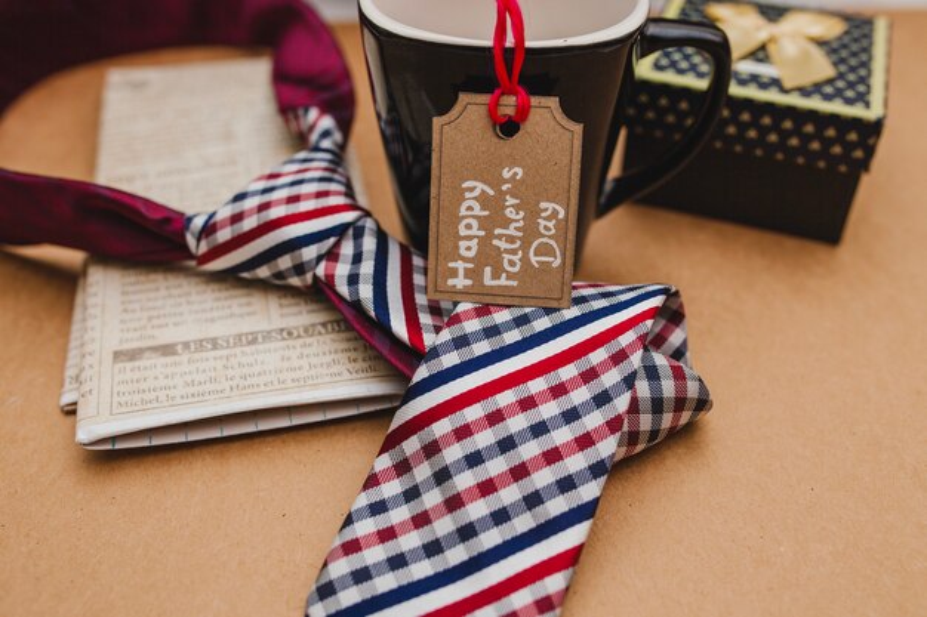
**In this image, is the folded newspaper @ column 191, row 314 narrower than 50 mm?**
no

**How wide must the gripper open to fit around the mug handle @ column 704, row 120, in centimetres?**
roughly 3.3 cm

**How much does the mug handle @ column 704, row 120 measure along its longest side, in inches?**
roughly 2.8 in

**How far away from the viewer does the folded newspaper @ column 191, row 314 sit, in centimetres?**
roughly 44.8 cm

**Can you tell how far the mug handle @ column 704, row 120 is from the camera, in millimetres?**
roughly 438 mm

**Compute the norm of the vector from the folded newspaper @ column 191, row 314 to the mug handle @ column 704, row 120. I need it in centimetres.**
roughly 18.7 cm

